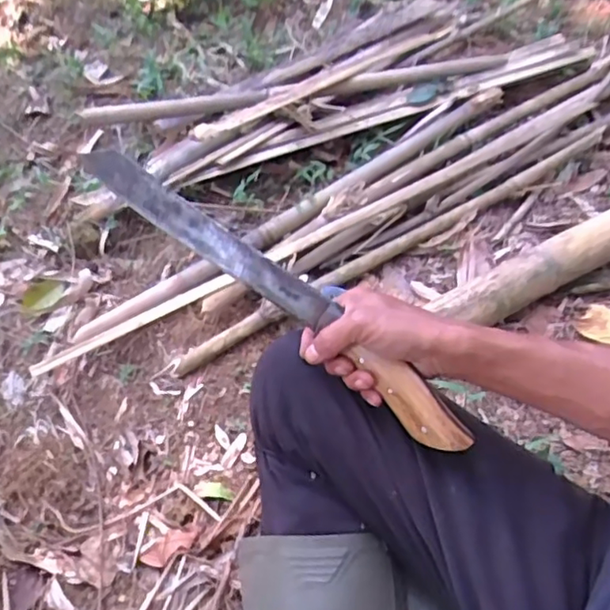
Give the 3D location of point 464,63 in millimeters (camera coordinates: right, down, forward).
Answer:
(301, -455, 1141)

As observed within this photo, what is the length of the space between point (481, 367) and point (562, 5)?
3.928ft

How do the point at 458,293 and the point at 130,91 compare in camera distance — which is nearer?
the point at 458,293

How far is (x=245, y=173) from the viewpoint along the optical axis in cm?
106.6

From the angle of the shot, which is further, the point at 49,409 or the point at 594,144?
the point at 594,144

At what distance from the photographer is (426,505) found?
481 mm

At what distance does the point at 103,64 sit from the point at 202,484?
1004 mm

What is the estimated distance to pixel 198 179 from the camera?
3.446 ft

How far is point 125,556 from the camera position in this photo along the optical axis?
2.257ft

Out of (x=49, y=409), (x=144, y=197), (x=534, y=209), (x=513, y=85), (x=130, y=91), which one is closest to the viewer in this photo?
(x=144, y=197)

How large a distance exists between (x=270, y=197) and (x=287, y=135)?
12.0 centimetres

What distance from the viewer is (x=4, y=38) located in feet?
4.83

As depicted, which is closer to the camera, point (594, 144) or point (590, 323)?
point (590, 323)

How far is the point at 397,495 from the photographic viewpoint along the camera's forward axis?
0.49 metres

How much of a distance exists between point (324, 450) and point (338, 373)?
0.219 ft

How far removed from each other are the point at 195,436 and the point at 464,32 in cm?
97.9

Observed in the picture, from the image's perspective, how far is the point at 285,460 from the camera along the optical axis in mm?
522

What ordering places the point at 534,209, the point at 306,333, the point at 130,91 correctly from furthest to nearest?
the point at 130,91 > the point at 534,209 > the point at 306,333

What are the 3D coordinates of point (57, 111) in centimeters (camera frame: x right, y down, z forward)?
(-50.6, -39.4, 121.3)

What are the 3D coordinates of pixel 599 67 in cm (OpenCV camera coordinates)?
(52.7, -42.6, 109.4)

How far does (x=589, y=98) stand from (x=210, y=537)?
919 mm

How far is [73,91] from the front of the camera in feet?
4.08

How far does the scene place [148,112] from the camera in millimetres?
1077
